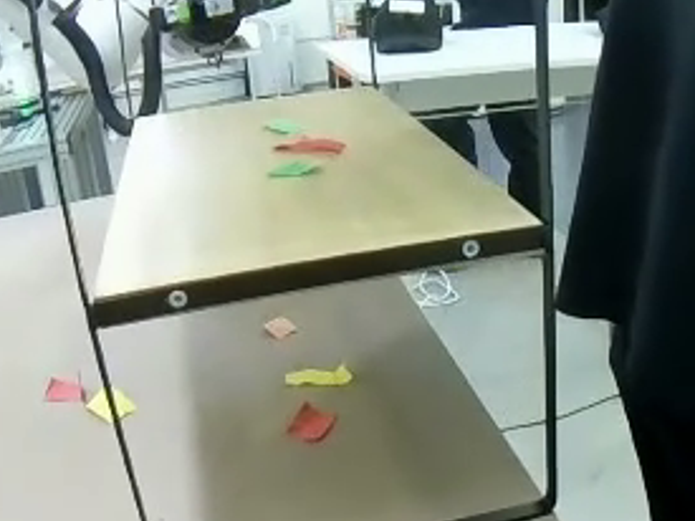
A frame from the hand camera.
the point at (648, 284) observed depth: 62.2 cm.
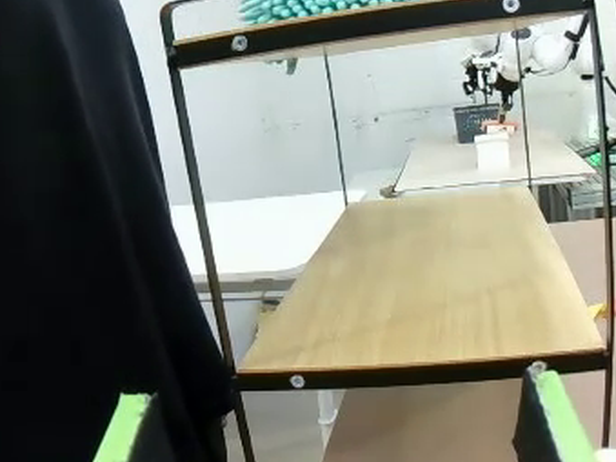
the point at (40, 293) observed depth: 47.1 cm.
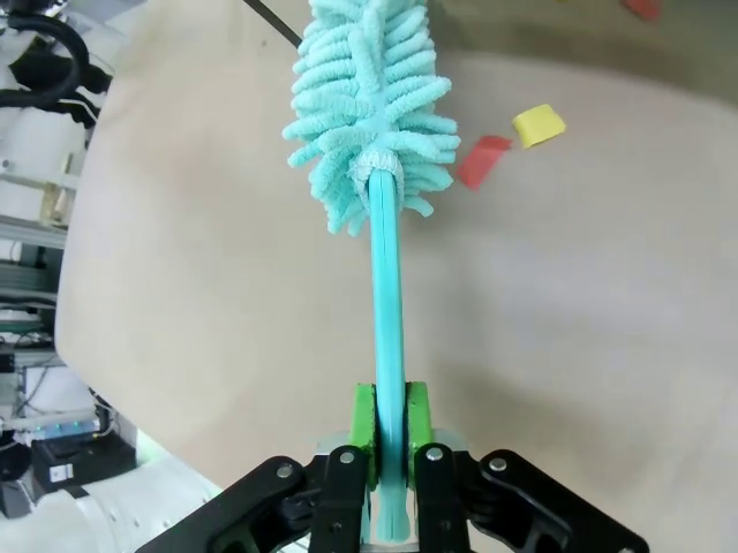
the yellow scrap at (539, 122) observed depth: 25.1 cm.
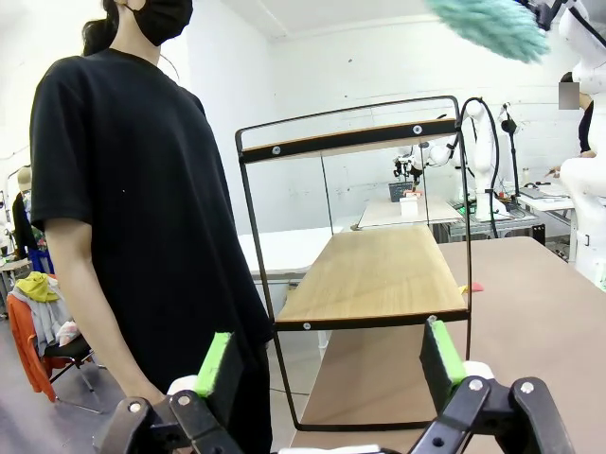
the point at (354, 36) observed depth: 299.8 cm.
